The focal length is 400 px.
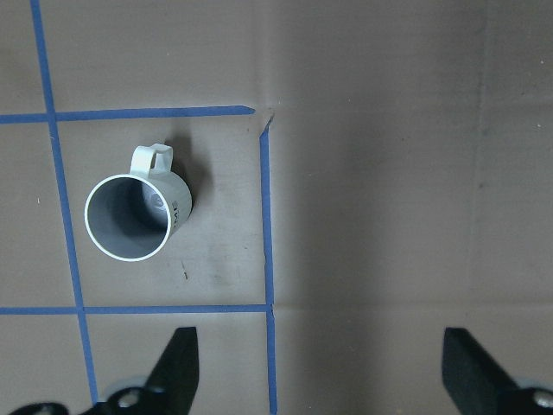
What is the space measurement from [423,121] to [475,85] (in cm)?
6.5

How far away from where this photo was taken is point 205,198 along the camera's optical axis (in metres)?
0.464

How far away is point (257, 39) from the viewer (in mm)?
424

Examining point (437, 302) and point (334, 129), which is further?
point (437, 302)

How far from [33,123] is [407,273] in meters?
0.460

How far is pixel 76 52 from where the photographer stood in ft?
1.409

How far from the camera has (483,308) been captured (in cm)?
48.7

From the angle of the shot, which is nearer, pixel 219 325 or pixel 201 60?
pixel 201 60

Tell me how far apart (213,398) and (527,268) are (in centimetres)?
42.0

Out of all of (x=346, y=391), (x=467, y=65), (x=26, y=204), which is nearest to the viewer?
(x=467, y=65)

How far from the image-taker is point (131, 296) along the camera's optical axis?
1.614 feet

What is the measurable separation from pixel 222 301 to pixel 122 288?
0.123 metres

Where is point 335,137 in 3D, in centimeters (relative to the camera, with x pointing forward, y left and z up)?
(44.4, -5.7, 7.7)

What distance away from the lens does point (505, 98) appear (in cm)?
43.2

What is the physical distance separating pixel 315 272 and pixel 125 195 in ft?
0.763

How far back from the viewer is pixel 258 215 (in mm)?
466

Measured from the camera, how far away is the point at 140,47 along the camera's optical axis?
42.7 centimetres

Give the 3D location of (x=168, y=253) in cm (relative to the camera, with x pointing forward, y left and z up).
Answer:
(48.0, 13.7, -5.5)

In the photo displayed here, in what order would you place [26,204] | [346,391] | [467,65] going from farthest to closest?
[346,391]
[26,204]
[467,65]

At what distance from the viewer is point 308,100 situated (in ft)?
1.433

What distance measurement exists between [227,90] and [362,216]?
0.206m

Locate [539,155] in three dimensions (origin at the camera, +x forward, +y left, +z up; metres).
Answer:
(0.445, -0.283, 0.057)
